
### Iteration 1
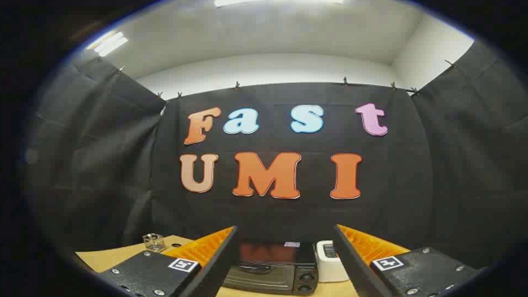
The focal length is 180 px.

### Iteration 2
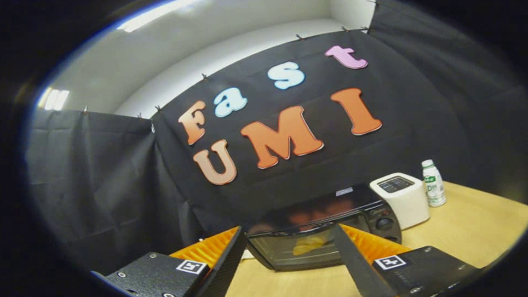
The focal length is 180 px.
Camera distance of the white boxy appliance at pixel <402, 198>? 32.4cm.
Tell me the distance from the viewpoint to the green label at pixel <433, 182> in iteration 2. 33.2cm.
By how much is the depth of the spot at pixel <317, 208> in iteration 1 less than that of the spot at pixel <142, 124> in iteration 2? 30.2cm.
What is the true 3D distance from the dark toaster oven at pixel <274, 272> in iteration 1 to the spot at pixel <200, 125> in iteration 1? 99.8cm.
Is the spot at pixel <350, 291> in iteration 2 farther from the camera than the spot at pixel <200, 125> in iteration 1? Nope.
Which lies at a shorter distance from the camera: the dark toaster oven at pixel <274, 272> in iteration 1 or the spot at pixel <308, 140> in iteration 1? The dark toaster oven at pixel <274, 272> in iteration 1.
